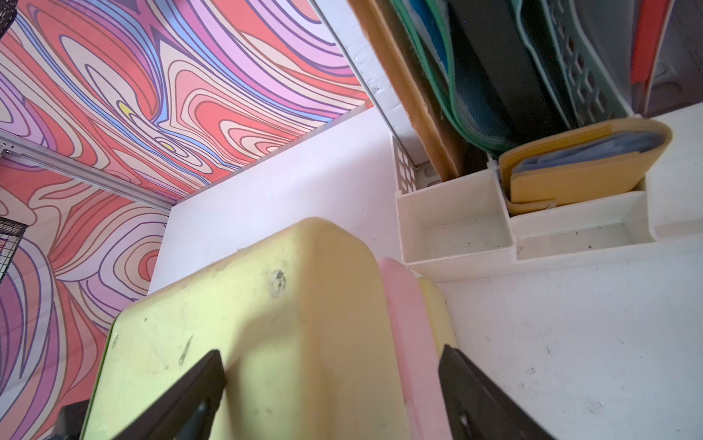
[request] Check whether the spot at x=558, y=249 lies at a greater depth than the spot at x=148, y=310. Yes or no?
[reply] Yes.
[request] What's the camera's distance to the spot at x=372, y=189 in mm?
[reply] 384 mm.
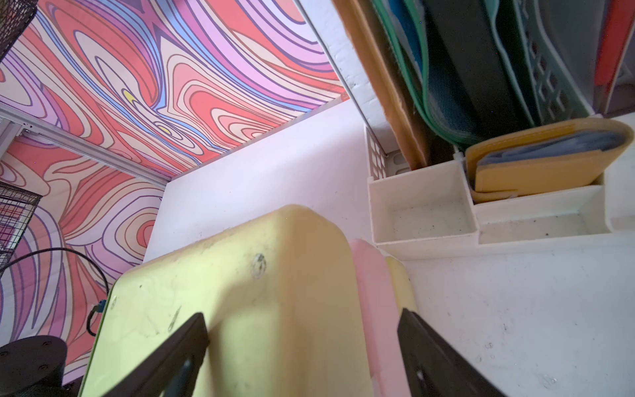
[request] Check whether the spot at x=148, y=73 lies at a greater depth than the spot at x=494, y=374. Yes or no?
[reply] Yes.
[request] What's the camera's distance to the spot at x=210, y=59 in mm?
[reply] 426 mm.
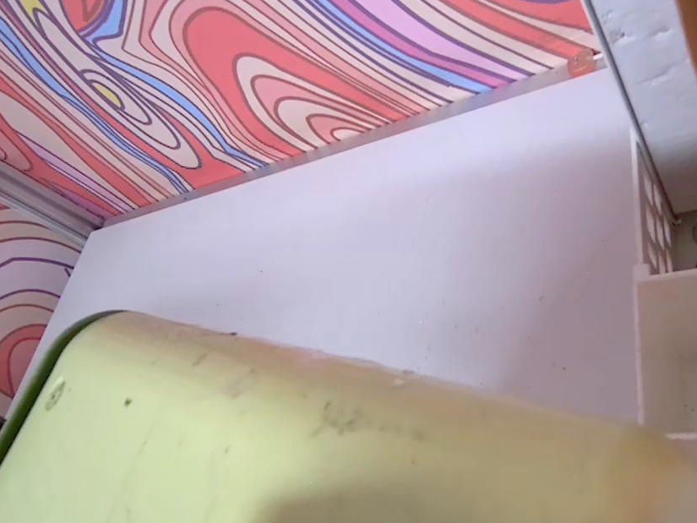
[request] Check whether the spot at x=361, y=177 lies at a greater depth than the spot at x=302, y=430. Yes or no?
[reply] Yes.
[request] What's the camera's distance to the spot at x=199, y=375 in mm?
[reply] 134 mm.
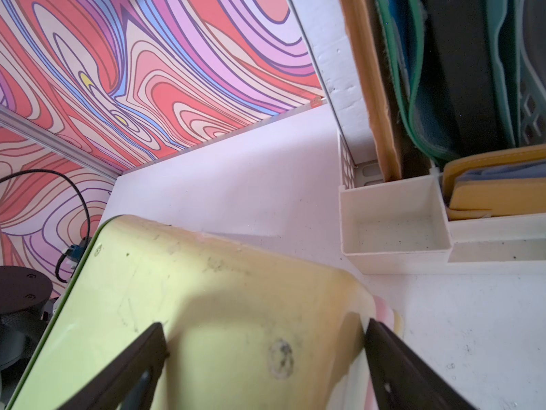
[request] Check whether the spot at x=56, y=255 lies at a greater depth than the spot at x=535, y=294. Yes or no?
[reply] Yes.
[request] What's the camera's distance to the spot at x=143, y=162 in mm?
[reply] 742 mm.
